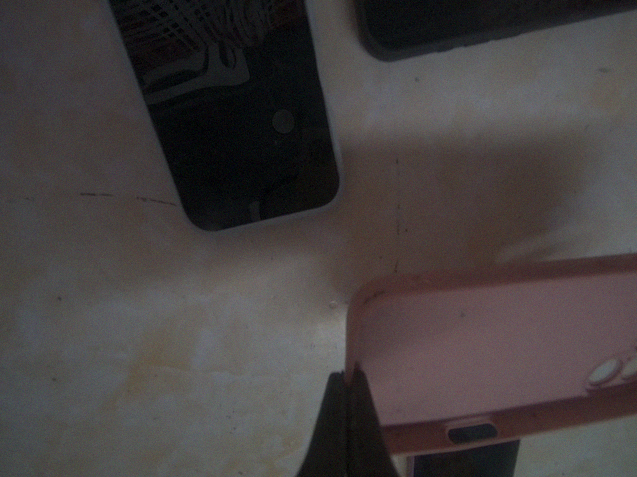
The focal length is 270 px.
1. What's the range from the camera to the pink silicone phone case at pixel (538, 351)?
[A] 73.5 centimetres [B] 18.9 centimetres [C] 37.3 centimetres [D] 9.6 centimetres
[D] 9.6 centimetres
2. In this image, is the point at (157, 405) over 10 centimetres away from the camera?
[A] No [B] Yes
[B] Yes
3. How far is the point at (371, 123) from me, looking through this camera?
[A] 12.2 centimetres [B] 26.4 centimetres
[A] 12.2 centimetres
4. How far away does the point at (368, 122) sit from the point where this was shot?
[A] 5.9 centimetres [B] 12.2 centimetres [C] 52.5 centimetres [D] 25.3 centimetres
[B] 12.2 centimetres
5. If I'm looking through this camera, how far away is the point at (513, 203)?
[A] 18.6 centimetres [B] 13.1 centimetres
[B] 13.1 centimetres
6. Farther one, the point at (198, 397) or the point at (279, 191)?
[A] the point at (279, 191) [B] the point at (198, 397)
[B] the point at (198, 397)
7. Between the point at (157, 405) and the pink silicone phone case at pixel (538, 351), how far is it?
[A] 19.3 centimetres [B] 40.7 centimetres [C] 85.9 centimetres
[A] 19.3 centimetres
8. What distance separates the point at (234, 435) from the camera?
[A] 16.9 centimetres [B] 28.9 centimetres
[A] 16.9 centimetres
